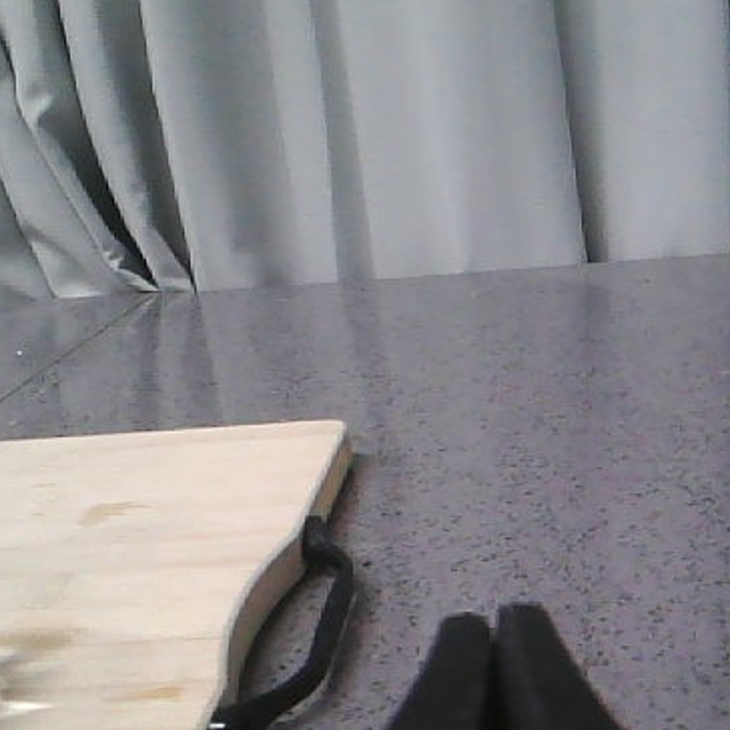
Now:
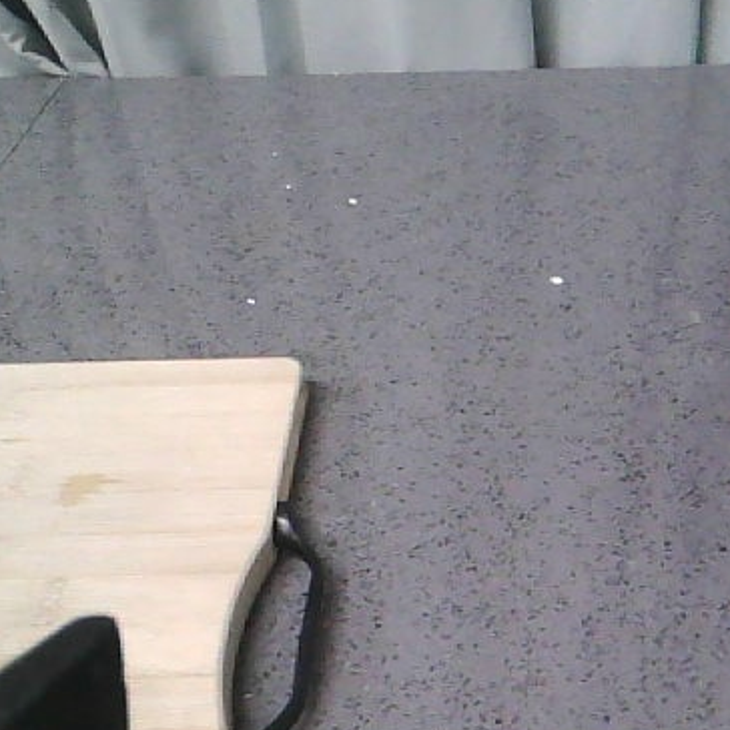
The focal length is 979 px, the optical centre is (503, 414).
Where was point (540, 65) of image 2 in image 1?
[591, 261]
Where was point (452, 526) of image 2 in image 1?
[499, 545]
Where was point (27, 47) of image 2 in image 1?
[123, 264]
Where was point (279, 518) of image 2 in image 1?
[310, 531]
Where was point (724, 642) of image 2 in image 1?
out of view
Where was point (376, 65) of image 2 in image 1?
[438, 268]
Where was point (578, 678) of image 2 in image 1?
[647, 658]
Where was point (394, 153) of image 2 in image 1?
[451, 315]
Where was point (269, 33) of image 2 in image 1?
[342, 246]
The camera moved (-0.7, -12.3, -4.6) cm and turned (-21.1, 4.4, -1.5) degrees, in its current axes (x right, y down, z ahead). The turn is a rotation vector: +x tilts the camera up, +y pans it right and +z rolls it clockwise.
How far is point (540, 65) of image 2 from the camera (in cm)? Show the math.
Same point in image 1: (591, 261)
Lens distortion: small
Corrected for the turn = (591, 261) rotated by (21.1, -4.4, 1.5) degrees = (531, -147)
Shift in y = -147 - 65 = -212 px
Pixels from centre = -147 - 414 = -561 px
Depth = (focal length · move down - pixels from centre · move ahead) / shift = (979 · (-12.3) - (-561) · (-4.6)) / (-212) = (-12041.7 - 2580.6) / (-212) = -14622.3 / (-212) = 69.0 cm
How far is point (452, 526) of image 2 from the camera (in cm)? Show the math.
Same point in image 1: (499, 545)
Lens distortion: small
Corrected for the turn = (499, 545) rotated by (21.1, -4.4, 1.5) degrees = (423, 178)
Shift in y = 178 - 526 = -348 px
Pixels from centre = 178 - 414 = -236 px
Depth = (focal length · move down - pixels from centre · move ahead) / shift = (979 · (-12.3) - (-236) · (-4.6)) / (-348) = (-12041.7 - 1085.6) / (-348) = -13127.3 / (-348) = 37.7 cm
